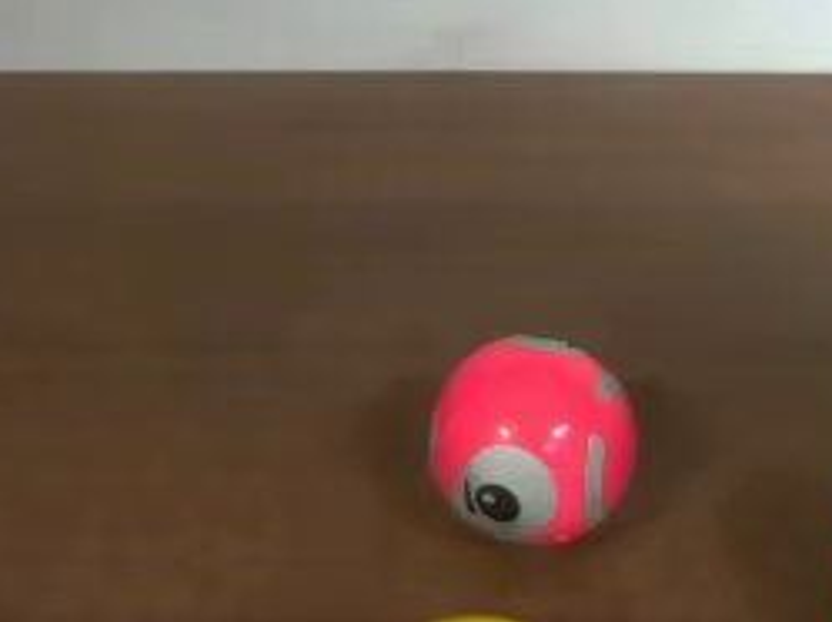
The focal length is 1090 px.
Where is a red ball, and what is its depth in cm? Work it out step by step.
Pixel: (536, 419)
Edge pixels: (532, 339), (532, 543)
Apparent size = 543 - 339 = 204 px
Actual size ≈ 5.6 cm
Distance = focal length * actual size / apparent size = 1090 * 5.6 / 204 = 29.9 cm
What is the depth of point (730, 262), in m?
0.45
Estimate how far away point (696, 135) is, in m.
0.55
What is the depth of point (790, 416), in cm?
36.7
